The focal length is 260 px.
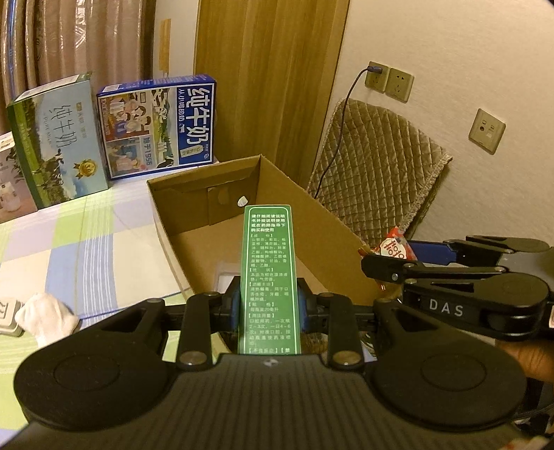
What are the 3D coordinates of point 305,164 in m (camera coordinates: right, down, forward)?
(0.115, -0.239, 1.025)

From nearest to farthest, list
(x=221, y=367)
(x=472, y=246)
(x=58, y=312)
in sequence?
(x=221, y=367), (x=472, y=246), (x=58, y=312)

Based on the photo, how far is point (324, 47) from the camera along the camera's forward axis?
2.335ft

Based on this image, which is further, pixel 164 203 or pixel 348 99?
pixel 348 99

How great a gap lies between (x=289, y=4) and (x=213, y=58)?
0.930 feet

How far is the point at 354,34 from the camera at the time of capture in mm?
679

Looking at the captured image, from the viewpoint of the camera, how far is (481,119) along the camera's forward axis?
462 mm

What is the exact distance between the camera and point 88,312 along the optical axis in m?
0.312

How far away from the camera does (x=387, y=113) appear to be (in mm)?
654

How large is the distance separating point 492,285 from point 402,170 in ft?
2.047

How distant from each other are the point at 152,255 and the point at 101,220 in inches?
6.30

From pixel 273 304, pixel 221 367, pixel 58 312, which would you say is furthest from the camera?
pixel 58 312

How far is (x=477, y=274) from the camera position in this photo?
0.376 feet

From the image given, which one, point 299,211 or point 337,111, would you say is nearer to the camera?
point 299,211

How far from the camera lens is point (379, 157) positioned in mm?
708

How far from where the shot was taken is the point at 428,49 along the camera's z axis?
0.501 metres

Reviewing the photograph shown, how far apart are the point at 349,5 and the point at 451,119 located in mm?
517

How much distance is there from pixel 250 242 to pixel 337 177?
75.6 centimetres

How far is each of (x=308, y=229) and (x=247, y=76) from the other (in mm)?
504

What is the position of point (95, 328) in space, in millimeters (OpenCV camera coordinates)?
(-56, 33, 63)

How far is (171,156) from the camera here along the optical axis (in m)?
0.596

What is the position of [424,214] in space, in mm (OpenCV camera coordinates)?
(435, -27, 689)

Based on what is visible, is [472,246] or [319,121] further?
[319,121]
